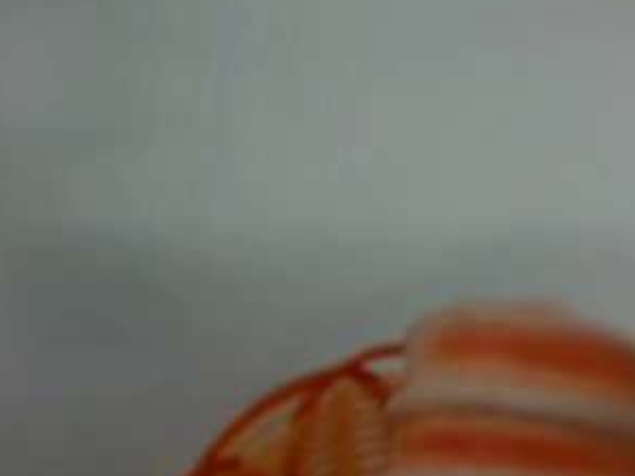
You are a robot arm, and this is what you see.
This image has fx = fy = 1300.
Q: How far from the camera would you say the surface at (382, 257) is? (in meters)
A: 0.357 m from the camera.
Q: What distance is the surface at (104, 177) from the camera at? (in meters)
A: It's about 0.361 m away.
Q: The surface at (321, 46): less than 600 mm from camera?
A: Yes.
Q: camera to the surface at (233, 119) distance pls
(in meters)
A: That's 0.376 m.
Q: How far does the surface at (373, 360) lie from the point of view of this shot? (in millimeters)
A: I'd estimate 334 mm.
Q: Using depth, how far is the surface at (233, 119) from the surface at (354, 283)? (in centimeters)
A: Roughly 6.3 cm.
